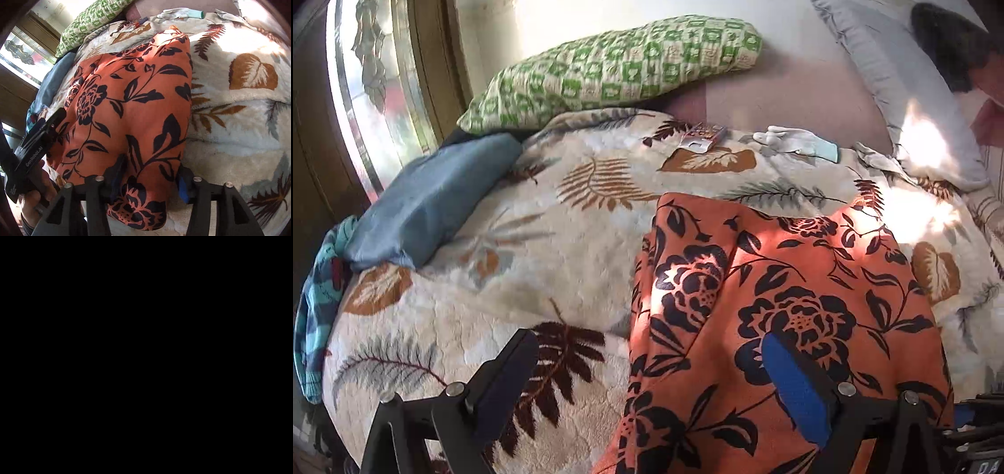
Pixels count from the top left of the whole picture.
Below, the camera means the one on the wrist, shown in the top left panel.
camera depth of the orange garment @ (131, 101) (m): 0.119
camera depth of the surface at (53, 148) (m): 0.144
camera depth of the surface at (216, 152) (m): 0.111
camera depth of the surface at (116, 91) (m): 0.131
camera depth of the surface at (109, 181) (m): 0.073
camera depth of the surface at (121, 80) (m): 0.137
